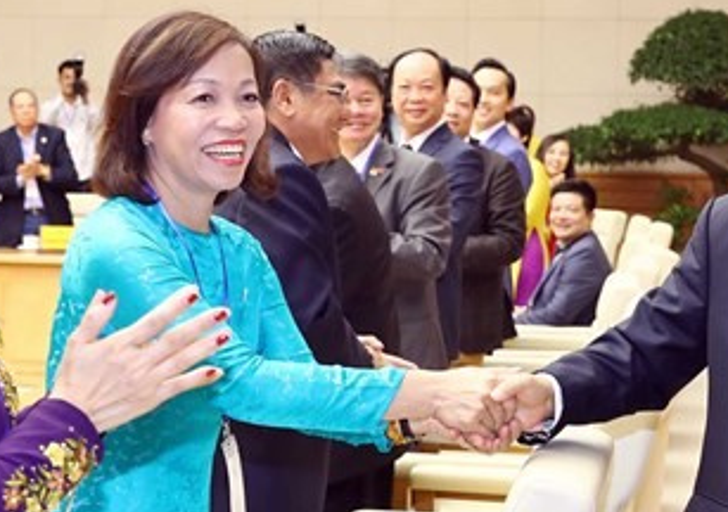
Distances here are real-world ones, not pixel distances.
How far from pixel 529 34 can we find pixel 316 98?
10734mm

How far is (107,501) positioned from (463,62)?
12.4m

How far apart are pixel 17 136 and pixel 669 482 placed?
5769 mm

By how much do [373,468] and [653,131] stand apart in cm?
873

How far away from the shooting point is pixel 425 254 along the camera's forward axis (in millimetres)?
5258

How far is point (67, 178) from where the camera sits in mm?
12071

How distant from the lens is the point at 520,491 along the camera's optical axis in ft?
7.15

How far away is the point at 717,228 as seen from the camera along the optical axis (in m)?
2.68

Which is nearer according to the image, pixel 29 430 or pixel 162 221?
pixel 29 430

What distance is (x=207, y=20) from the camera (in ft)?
9.36

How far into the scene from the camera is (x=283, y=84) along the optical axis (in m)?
3.96

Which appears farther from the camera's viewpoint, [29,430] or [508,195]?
[508,195]

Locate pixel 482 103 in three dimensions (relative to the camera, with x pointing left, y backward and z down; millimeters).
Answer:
(-550, -8659, -710)

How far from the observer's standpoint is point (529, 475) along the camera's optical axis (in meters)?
2.23

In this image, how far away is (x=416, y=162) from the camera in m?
5.64

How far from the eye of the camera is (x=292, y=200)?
146 inches

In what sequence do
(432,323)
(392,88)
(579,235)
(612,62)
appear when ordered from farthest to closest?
(612,62) → (579,235) → (392,88) → (432,323)

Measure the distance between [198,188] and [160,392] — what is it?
2.33 feet

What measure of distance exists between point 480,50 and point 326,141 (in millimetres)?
10786

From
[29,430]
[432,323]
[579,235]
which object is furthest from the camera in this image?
[579,235]

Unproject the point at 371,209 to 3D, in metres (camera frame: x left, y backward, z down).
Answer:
(-0.02, -4.24, -0.10)

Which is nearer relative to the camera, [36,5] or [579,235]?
[579,235]

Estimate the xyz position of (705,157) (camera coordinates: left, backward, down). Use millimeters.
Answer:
(-2462, -13359, -711)
